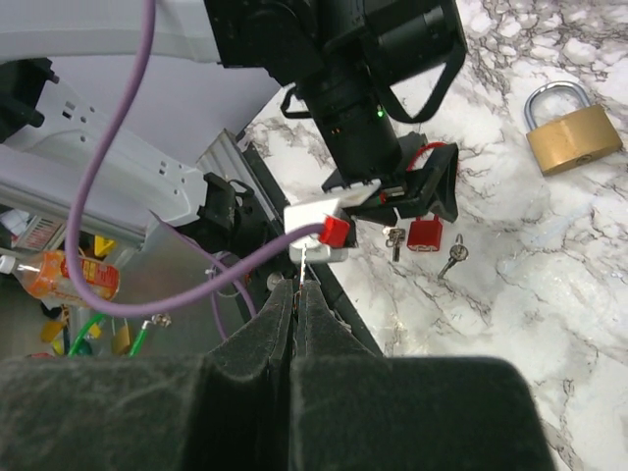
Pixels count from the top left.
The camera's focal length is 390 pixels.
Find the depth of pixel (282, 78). About 0.258m.
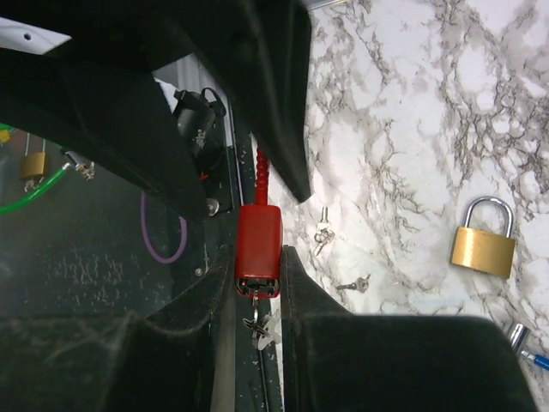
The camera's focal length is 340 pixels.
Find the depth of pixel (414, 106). About 0.503m.
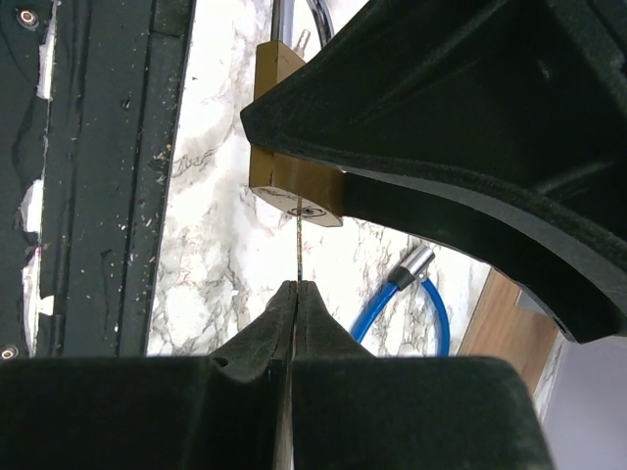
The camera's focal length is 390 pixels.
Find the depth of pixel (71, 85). About 0.277m.
